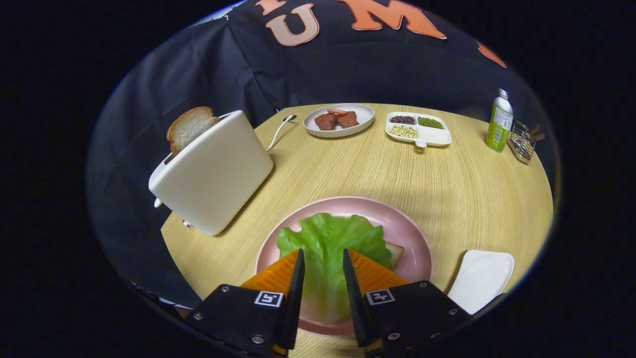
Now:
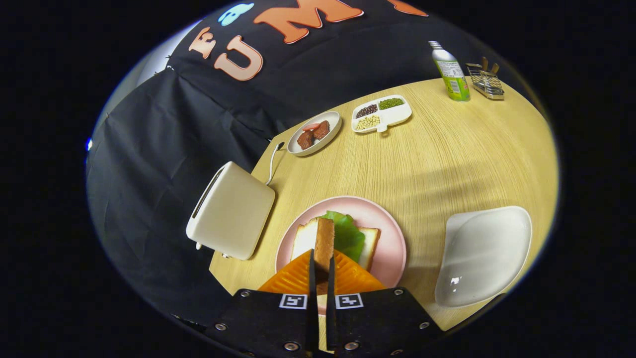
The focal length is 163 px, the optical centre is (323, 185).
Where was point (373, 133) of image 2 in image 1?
[408, 144]
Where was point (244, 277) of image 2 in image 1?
[203, 255]
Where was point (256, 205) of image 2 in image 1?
[247, 173]
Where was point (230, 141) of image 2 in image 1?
[238, 97]
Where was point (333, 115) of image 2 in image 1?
[364, 109]
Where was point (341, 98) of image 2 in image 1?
[375, 97]
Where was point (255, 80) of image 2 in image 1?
[296, 49]
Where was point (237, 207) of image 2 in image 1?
[225, 168]
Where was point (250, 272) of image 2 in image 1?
[213, 252]
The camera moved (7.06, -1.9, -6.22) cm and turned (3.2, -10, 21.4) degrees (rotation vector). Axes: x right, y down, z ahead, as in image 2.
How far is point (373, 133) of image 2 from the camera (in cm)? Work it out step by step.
Same point in image 1: (408, 144)
Lens distortion: too large to triangulate
Depth by eye ≈ 33.9 cm
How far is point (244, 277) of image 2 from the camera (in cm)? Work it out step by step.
Same point in image 1: (203, 255)
Lens distortion: too large to triangulate
Depth by eye ≈ 30.6 cm
